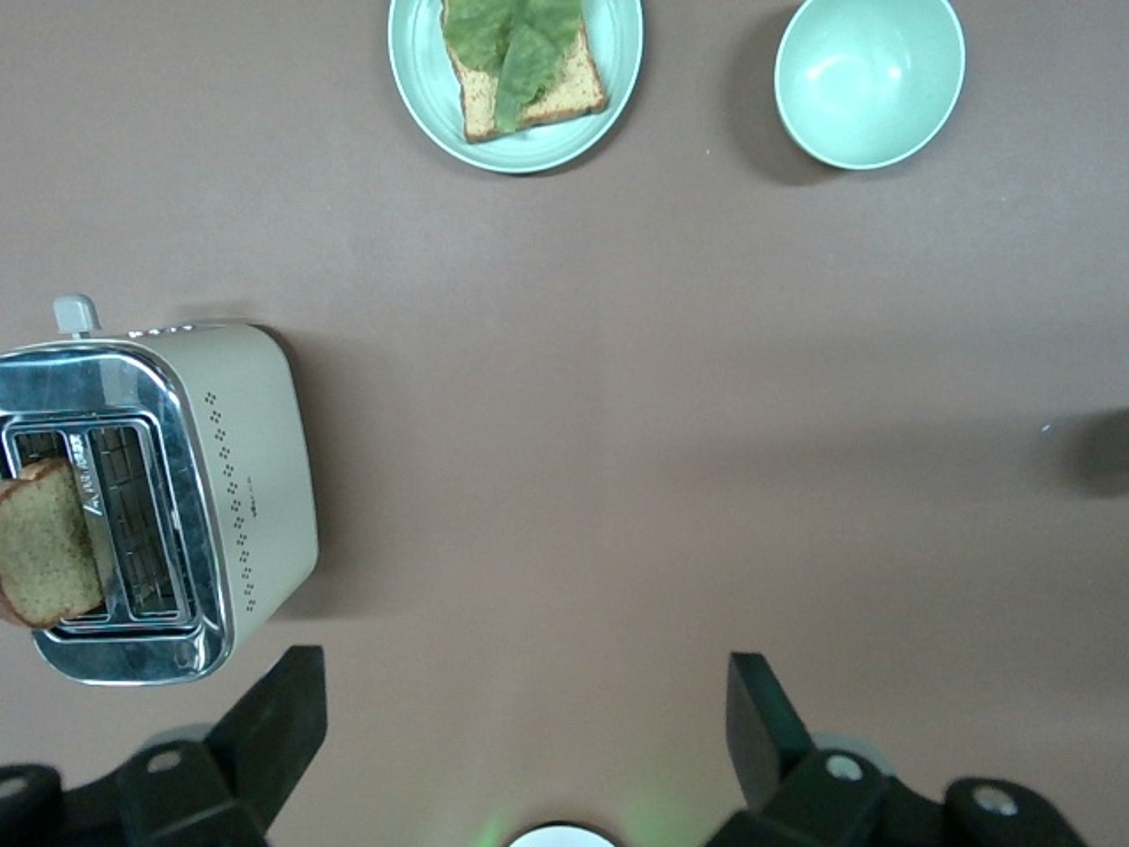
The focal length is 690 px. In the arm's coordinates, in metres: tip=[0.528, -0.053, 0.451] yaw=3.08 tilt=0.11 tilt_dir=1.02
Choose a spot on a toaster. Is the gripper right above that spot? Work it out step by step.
Toaster: at (173, 422)
Spot straight below the gripper: (585, 406)
Gap right in the image ~ -0.265 m
Gap up in the image ~ 0.020 m (measured parallel to the ground, though from here the point appears below the landing spot)
Image right, in the arm's axes = (cos(yaw), sin(yaw)) = (cos(3.08), sin(3.08)) = (-0.998, 0.062)
Image up, in the arm's axes = (-sin(yaw), cos(yaw)) = (-0.062, -0.998)
Move = gap right * image right + gap up * image up = -0.265 * (-0.998, 0.062) + 0.020 * (-0.062, -0.998) = (0.263, -0.036) m
Goal = tip + move = (0.528, -0.053) + (0.263, -0.036) = (0.791, -0.089) m
Distance to move = sqrt(0.263**2 + (-0.036)**2) = 0.265 m
Lined up (within 0.02 m)? 0.265 >= 0.02, so no
